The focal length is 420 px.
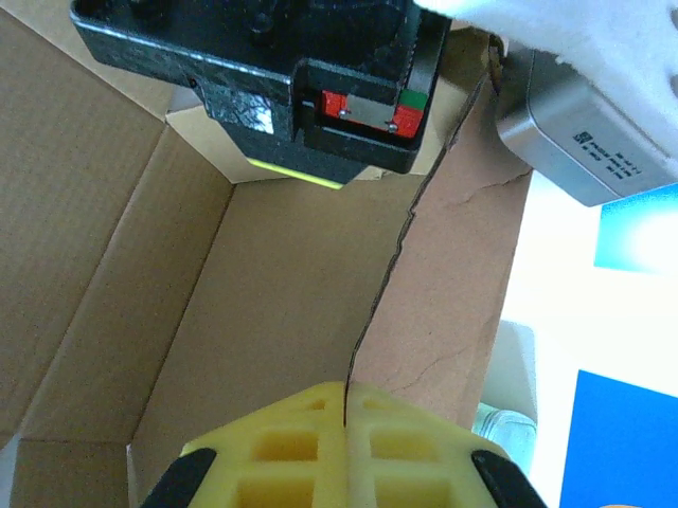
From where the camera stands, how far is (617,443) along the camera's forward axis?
0.474 metres

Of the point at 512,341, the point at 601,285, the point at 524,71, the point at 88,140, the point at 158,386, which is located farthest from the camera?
the point at 512,341

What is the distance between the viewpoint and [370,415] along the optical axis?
7.5cm

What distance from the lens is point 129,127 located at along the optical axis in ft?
0.572

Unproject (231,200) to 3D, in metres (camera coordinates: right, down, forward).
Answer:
(-0.058, -0.029, 0.228)

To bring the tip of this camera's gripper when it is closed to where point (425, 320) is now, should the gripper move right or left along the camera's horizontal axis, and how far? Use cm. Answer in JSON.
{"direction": "right", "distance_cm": 2.0}

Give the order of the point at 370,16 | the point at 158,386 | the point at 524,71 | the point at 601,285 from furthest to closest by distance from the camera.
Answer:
1. the point at 601,285
2. the point at 158,386
3. the point at 524,71
4. the point at 370,16

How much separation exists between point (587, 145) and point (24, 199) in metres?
0.177

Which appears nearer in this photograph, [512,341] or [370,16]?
[370,16]

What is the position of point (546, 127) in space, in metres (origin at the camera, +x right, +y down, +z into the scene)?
(0.046, -0.028, 0.090)

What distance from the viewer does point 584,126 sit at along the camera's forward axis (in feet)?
0.284

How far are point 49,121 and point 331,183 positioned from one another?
108 millimetres

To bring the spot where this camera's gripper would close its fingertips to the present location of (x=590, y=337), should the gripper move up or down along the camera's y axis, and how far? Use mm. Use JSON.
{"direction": "down", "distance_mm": 60}

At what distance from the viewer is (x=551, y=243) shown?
0.463 metres

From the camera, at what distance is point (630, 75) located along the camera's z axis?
0.258ft

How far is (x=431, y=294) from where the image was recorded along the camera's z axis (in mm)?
102

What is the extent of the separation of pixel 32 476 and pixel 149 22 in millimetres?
177

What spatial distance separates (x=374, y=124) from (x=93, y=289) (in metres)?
0.148

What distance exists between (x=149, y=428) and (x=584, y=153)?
0.679ft

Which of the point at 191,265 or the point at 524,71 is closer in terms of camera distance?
the point at 524,71

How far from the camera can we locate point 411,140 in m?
0.080

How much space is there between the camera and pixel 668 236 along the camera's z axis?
396 mm

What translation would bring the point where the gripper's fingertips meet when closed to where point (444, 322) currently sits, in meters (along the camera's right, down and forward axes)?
(0.026, -0.016, 0.013)

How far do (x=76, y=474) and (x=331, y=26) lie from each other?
198mm

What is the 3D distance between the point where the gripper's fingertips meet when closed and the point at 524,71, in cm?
8.7

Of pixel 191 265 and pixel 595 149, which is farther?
pixel 191 265

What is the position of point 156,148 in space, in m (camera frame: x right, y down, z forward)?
(-0.081, -0.047, 0.186)
